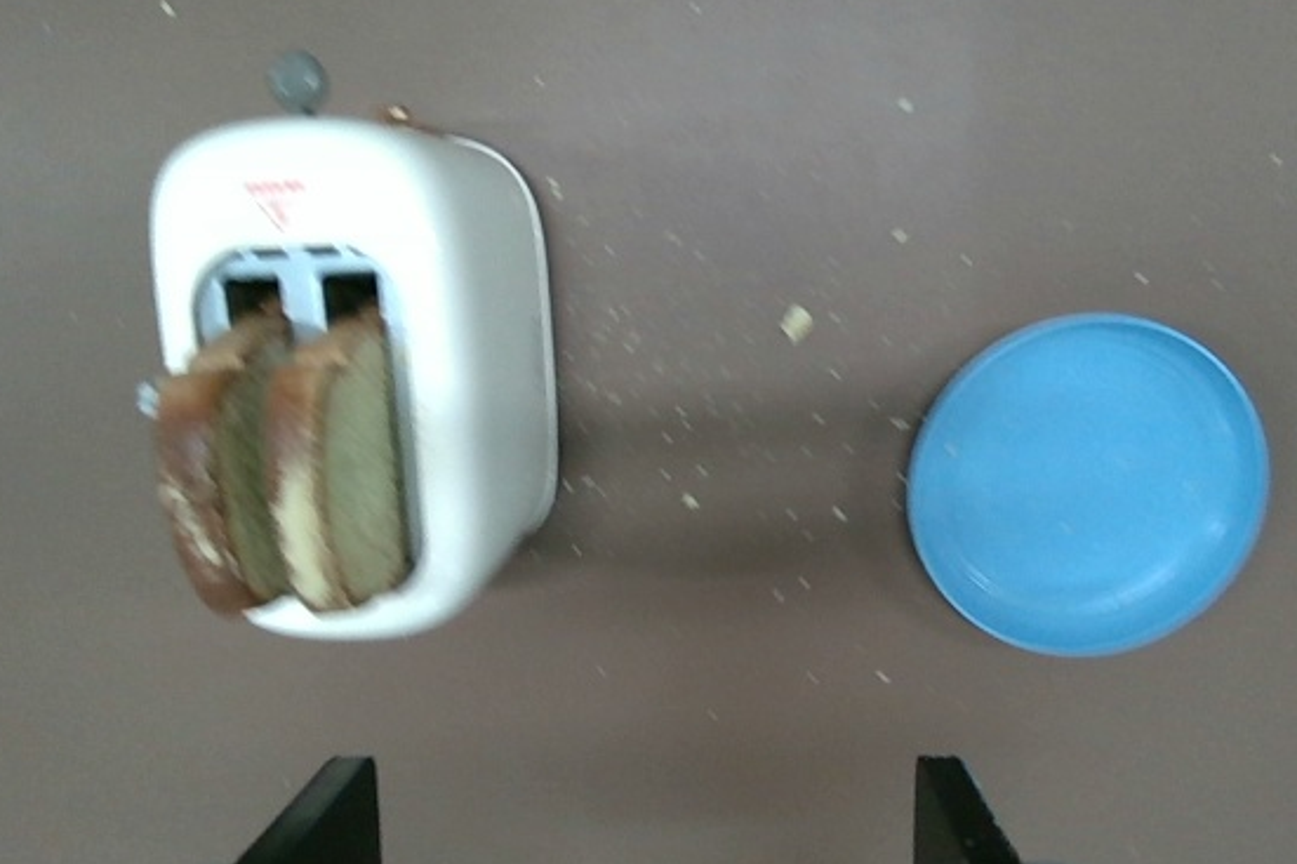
> narrower than 32 centimetres, the blue plate at (1088, 469)? True or false?
true
> Tell me which of the bread slice at (330, 415) and the blue plate at (1088, 469) is more distant from the lens. Answer in a sentence.
Of the pair the bread slice at (330, 415) and the blue plate at (1088, 469), the one farther out is the blue plate.
> I'm wondering how far the bread slice at (330, 415) is from the blue plate at (1088, 469). Report lengths in centimetres. Answer in a sentence.
Between the blue plate at (1088, 469) and the bread slice at (330, 415), the distance is 41.4 centimetres.
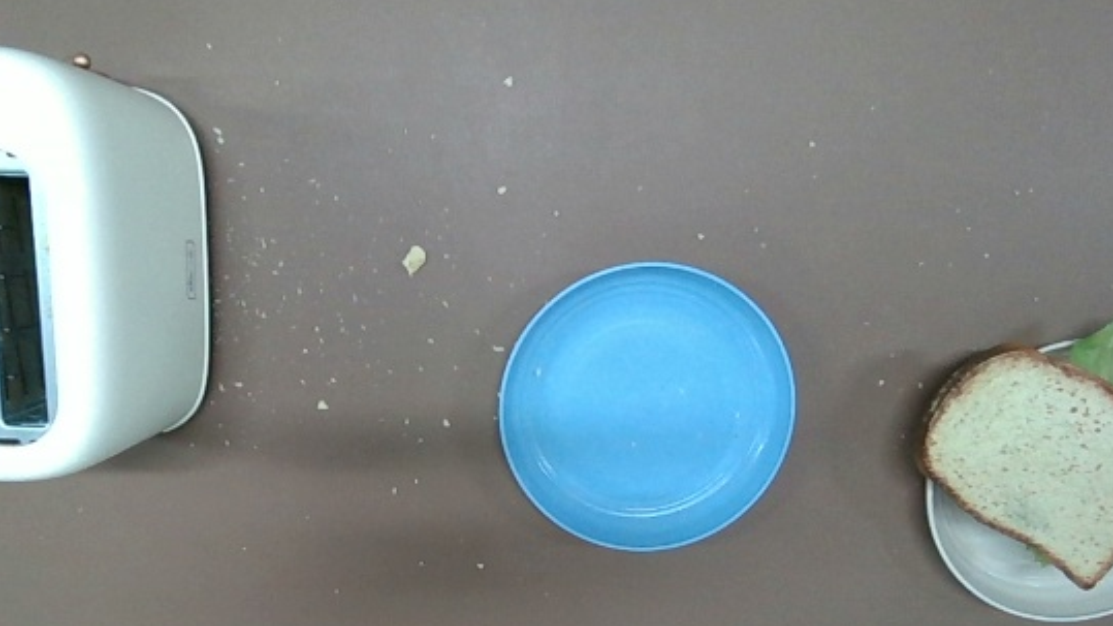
> Tell me which of the blue plate at (647, 412) and the white toaster at (27, 189) is more distant from the lens. Answer in a sentence.
Of the pair the blue plate at (647, 412) and the white toaster at (27, 189), the one farther out is the blue plate.
> I'm wondering how far the blue plate at (647, 412) is from the white toaster at (27, 189). Report lengths in centimetres. Answer in a sentence.
Between the white toaster at (27, 189) and the blue plate at (647, 412), the distance is 40.4 centimetres.
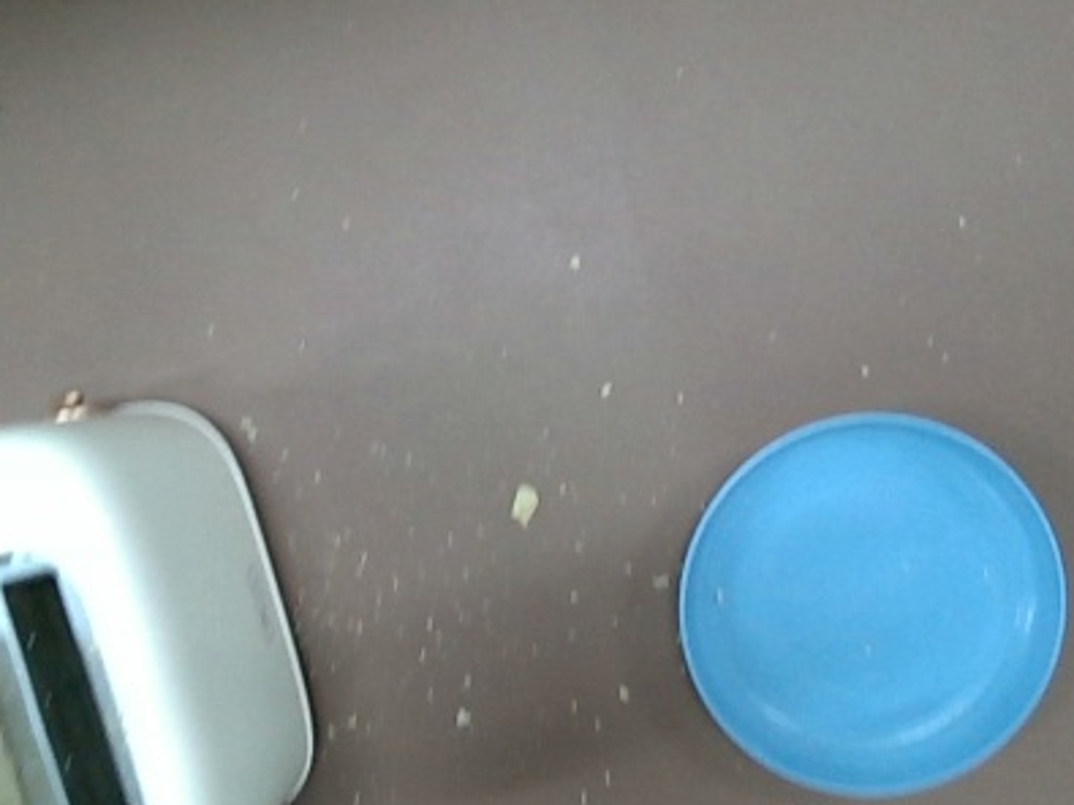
> Tell me which of the blue plate at (874, 572) and the toaster at (88, 542) is more distant from the lens. Answer in a sentence.
Of the pair the blue plate at (874, 572) and the toaster at (88, 542), the one farther out is the blue plate.
> I'm wondering how far the toaster at (88, 542) is from the blue plate at (874, 572). Report lengths in centimetres. Answer in a sentence.
Between the blue plate at (874, 572) and the toaster at (88, 542), the distance is 38.9 centimetres.
